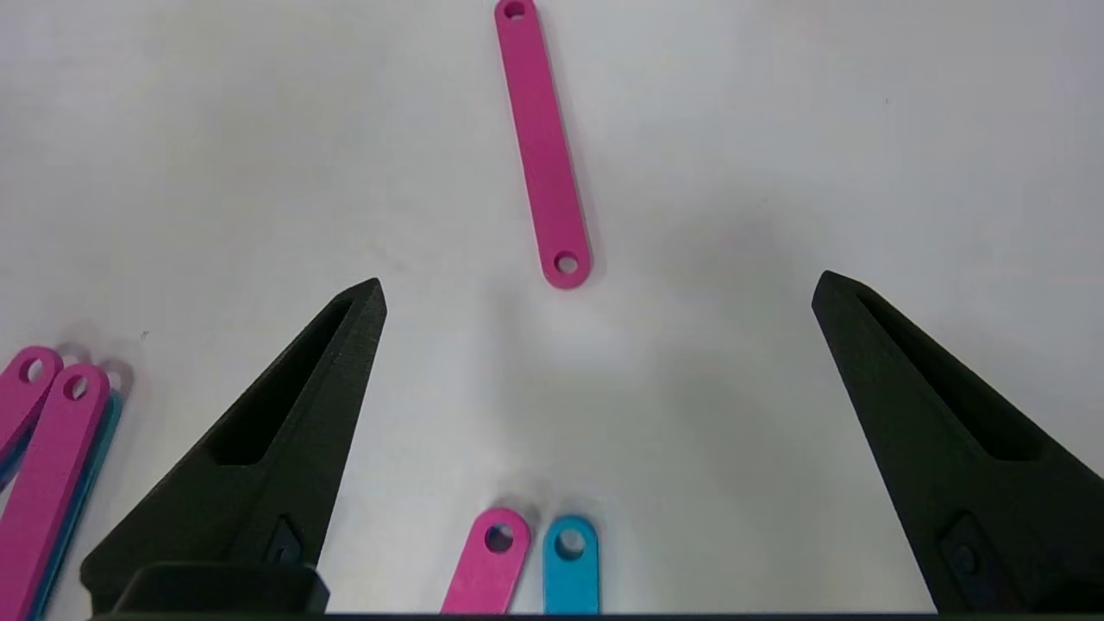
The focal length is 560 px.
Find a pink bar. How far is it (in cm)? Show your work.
Pixel: (546, 158)
Endpoints: (519, 147), (564, 138)
Apparent size = sqrt((564 - 519)**2 + (147 - 138)**2) = 46 px
Actual size ~ 1.8 cm
Distance from the camera = focal length * actual size / apparent size = 560 * 1.8 / 46 = 21.9 cm
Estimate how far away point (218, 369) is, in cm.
21.4
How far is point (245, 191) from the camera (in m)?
0.231
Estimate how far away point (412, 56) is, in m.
0.239
